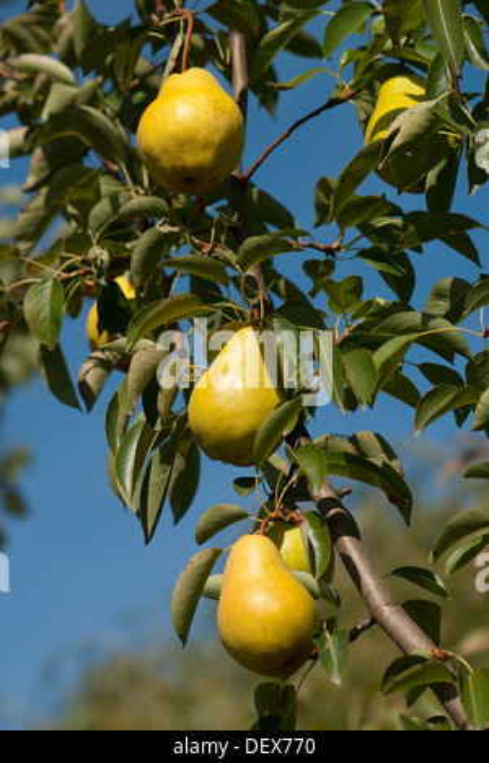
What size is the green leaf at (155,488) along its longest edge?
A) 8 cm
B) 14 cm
A
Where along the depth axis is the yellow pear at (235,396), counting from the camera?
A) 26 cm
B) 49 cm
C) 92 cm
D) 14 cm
C
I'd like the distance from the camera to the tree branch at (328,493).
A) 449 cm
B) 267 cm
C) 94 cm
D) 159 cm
C
